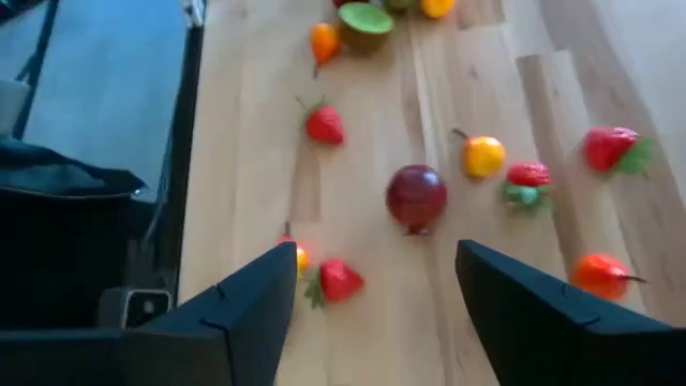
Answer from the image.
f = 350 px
To crop the strawberry located at (337, 282) out of the photo while keeping the halved kiwi located at (368, 21), which edge should you trim from: bottom or top? Bottom.
Trimming the picture strip by strip from its bottom, does the strawberry located at (337, 282) survive longer than the dark red fruit located at (415, 192)? No.
